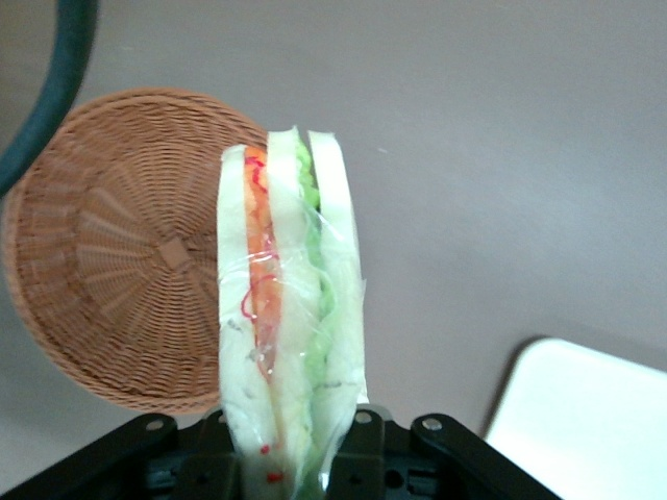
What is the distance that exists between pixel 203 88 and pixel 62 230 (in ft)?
0.649

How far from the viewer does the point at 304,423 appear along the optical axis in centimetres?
10.3

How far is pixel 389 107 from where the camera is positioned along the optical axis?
0.379m

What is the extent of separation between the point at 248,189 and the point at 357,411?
0.243 feet

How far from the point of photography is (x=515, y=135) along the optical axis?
37.4 centimetres

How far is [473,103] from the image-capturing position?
0.373 meters

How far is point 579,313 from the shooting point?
1.275 feet

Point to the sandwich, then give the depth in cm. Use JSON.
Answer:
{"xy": [290, 302], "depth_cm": 11.1}

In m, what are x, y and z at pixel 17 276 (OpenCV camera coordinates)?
(-0.294, 0.019, 0.370)

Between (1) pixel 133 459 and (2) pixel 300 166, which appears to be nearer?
(1) pixel 133 459

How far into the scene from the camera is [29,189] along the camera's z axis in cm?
36.4

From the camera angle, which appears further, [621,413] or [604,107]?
[621,413]

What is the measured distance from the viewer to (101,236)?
404mm

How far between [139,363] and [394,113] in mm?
351

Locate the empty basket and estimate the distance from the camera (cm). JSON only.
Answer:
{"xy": [114, 260], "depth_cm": 40.7}

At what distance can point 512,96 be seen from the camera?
37.0 cm

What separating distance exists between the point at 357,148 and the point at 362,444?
0.321 meters

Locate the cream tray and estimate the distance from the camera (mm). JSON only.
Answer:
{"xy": [590, 417], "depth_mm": 399}

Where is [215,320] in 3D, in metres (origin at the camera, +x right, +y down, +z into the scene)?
(-0.121, 0.065, 0.404)
